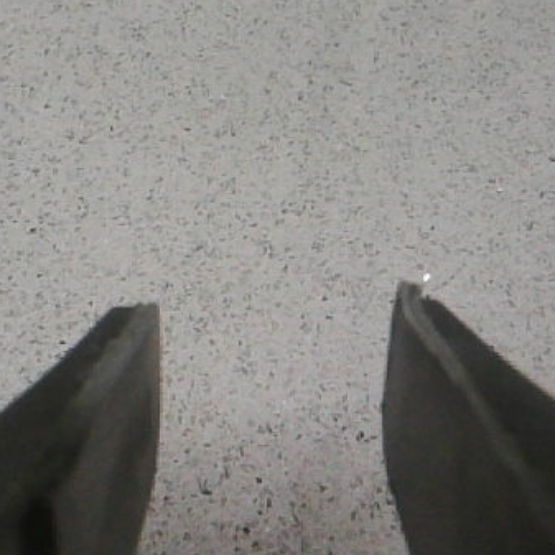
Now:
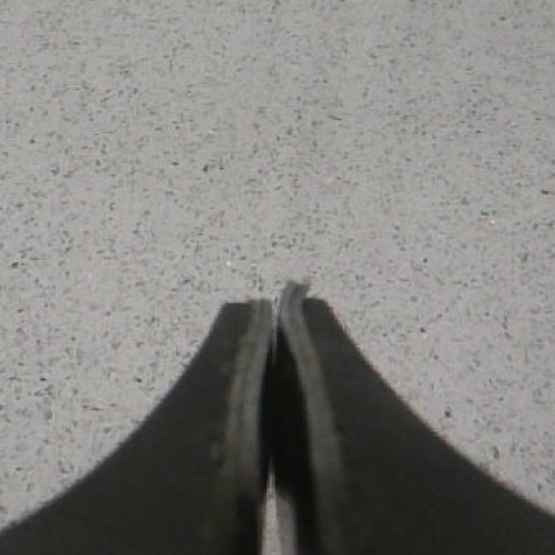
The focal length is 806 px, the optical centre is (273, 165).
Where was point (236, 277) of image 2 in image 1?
[247, 244]
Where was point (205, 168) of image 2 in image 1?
[217, 134]
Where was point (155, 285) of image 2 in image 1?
[169, 252]
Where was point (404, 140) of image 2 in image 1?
[414, 106]
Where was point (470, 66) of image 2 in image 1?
[482, 29]
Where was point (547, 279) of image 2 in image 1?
[551, 247]
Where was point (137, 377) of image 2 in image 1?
hidden
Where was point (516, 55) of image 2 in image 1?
[529, 17]
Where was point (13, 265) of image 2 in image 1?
[32, 231]
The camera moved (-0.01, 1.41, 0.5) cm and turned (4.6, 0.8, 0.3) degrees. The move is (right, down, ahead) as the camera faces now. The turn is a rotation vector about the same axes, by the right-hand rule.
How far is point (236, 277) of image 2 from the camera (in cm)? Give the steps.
Same point in image 1: (247, 244)
Lens distortion: small
Corrected for the turn = (247, 244) rotated by (-4.6, -0.8, -0.3) degrees = (236, 310)
Parallax in y = 310 - 277 = 33 px
Pixels from centre = 310 - 165 = 145 px
Depth = (focal length · move down - pixels from centre · move ahead) / parallax = (806 · 1.41 - 145 · 0.5) / 33 = (1136.46 - 72.5) / 33 = 1063.96 / 33 = 32.2 cm
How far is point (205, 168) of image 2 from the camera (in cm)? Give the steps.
Same point in image 1: (217, 134)
Lens distortion: small
Corrected for the turn = (217, 134) rotated by (-4.6, -0.8, -0.3) degrees = (206, 199)
Parallax in y = 199 - 168 = 31 px
Pixels from centre = 199 - 165 = 34 px
Depth = (focal length · move down - pixels from centre · move ahead) / parallax = (806 · 1.41 - 34 · 0.5) / 31 = (1136.46 - 17) / 31 = 1119.46 / 31 = 36.1 cm
